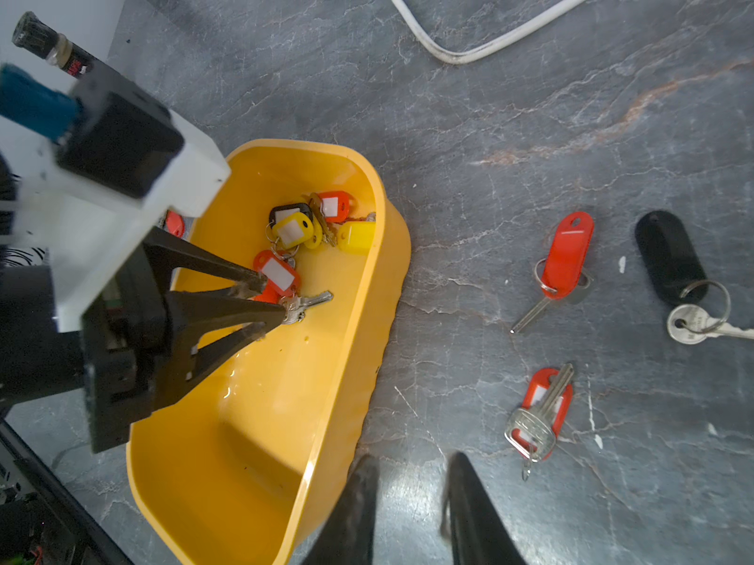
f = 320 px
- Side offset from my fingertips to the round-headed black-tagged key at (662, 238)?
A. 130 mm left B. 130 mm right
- B
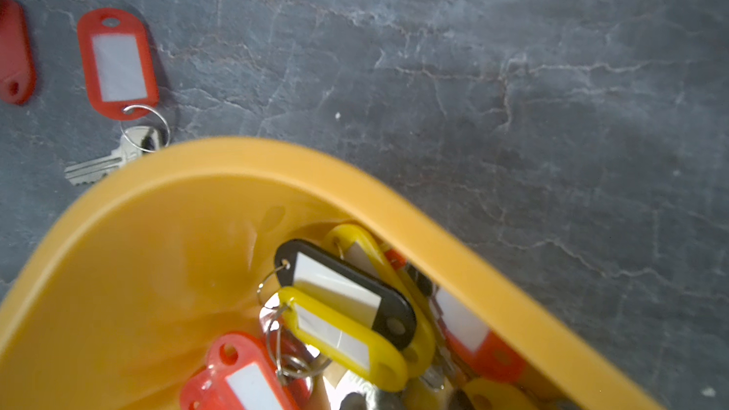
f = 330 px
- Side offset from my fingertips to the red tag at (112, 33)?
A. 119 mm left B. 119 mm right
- A
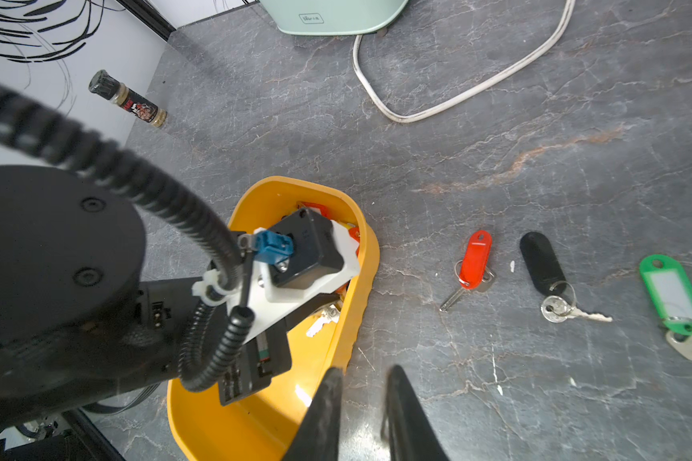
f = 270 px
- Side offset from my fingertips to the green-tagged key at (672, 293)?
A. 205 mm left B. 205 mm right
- B
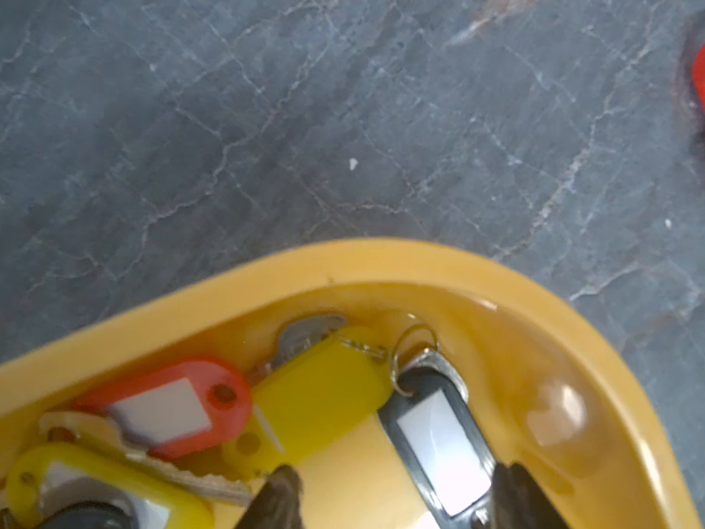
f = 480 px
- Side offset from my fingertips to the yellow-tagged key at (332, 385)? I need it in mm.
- 17 mm left
